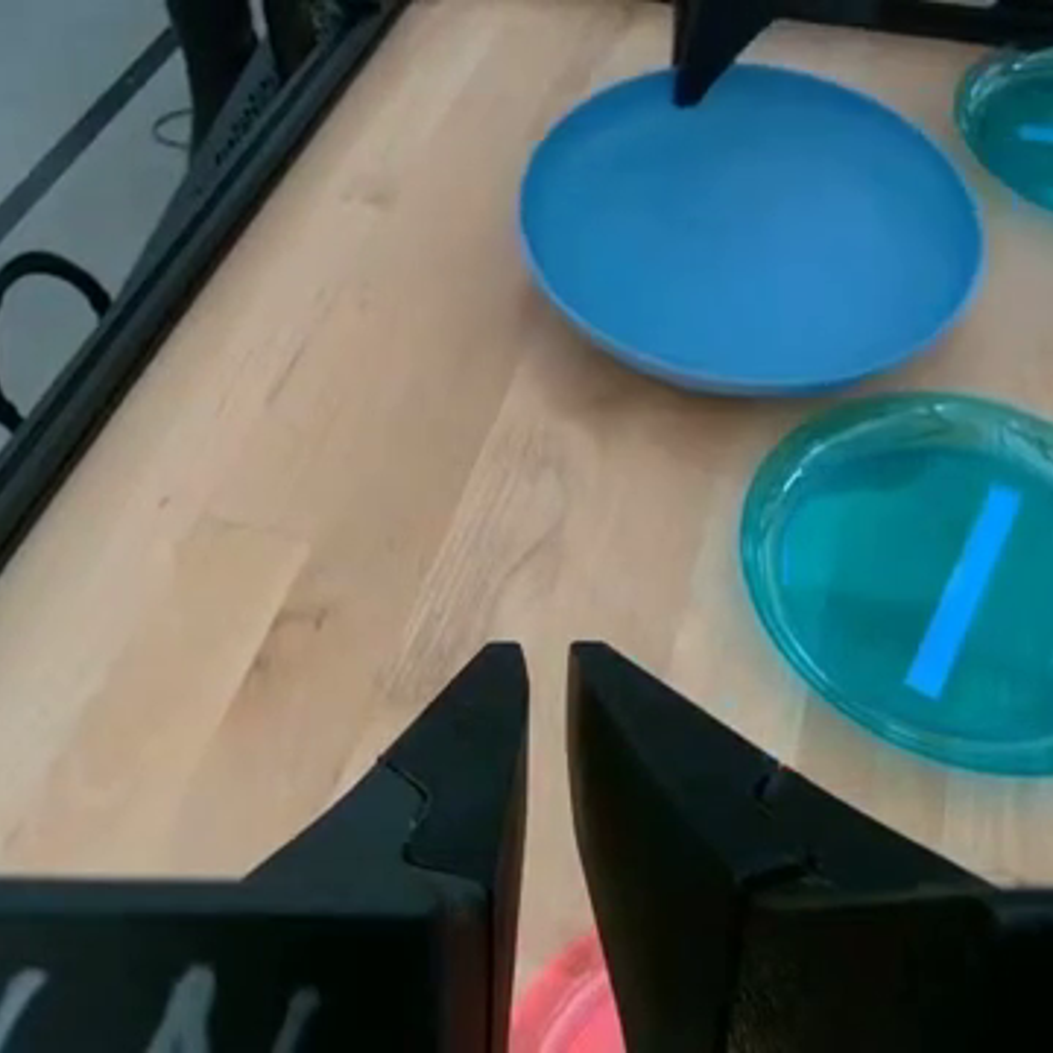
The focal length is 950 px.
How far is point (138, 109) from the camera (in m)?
2.041
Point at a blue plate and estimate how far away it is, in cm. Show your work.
Pixel: (753, 235)
Edge pixels: (522, 229), (978, 229)
Apparent span = 978 − 522 = 456 px
Real span ≈ 20.3 cm
Distance from the camera = focal length × real span / apparent span = 950 × 20.3 / 456 = 42.3 cm
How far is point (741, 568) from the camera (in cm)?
34.7
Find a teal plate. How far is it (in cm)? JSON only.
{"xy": [981, 595], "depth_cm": 33.9}
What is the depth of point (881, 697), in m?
0.320
